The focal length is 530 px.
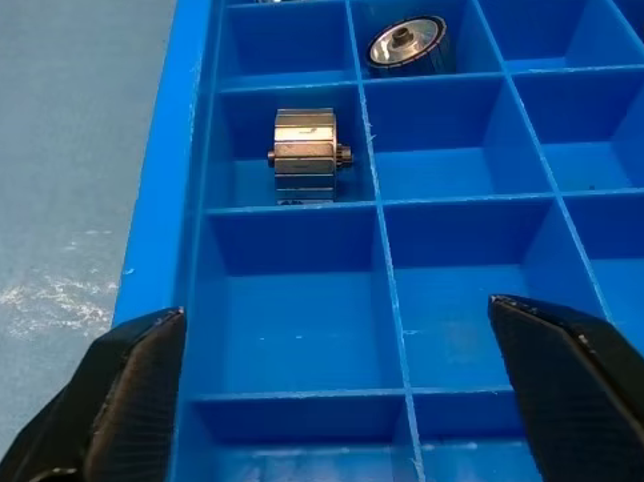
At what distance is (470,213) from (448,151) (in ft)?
0.196

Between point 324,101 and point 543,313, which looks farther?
point 324,101

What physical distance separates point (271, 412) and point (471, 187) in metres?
0.121

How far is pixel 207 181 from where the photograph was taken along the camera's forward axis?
16.6 centimetres

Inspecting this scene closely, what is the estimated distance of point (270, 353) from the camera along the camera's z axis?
17.0 centimetres

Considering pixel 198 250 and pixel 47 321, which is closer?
pixel 198 250

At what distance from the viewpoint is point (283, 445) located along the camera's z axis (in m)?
0.149

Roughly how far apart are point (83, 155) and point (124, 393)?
193 millimetres

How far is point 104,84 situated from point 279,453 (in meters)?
0.208

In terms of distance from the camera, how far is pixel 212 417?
0.133 meters

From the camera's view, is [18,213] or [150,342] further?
[18,213]

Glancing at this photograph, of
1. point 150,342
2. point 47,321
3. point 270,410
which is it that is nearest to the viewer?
point 150,342

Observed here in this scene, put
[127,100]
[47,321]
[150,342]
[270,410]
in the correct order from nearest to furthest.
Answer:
1. [150,342]
2. [270,410]
3. [47,321]
4. [127,100]

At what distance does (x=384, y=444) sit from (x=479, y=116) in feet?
0.420

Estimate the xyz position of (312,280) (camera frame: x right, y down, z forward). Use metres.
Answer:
(-0.003, 0.014, 0.184)

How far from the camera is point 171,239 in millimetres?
131

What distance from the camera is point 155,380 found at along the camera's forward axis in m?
0.081

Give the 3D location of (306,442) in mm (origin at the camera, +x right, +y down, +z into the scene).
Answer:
(-5, 58, 149)

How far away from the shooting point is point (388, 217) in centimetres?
16.5

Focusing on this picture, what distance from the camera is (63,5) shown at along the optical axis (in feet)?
1.005

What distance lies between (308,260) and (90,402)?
118 mm

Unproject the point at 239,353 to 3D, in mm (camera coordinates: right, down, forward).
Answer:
(-27, 37, 170)

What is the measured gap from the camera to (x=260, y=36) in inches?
9.12
